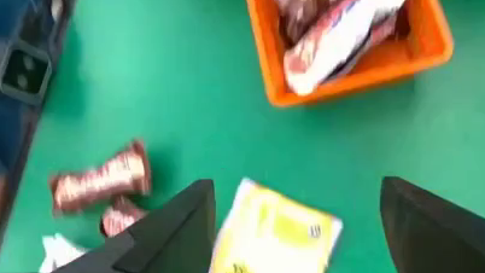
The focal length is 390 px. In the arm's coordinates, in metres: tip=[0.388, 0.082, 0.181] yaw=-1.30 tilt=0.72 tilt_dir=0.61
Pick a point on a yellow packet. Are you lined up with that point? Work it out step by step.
Yellow packet: pixel (275, 248)
Going straight down, the gripper lands at: (345, 235)
Gap right in the image ≈ -0.047 m
Gap up in the image ≈ -0.009 m
Image right, in the arm's axes = (cos(yaw), sin(yaw)) = (cos(-1.30), sin(-1.30)) = (0.267, -0.964)
Image up, in the arm's axes = (-sin(yaw), cos(yaw)) = (0.964, 0.267)
Move = gap right × image right + gap up × image up = -0.047 × (0.267, -0.964) + (-0.009) × (0.964, 0.267) = (-0.021, 0.043) m
Target = tip + move = (0.388, 0.082) + (-0.021, 0.043) = (0.367, 0.125) m
Distance to move = √((-0.021)² + 0.043²) = 0.048 m
Lined up (within 0.02 m)? 0.048 ≥ 0.02, so no
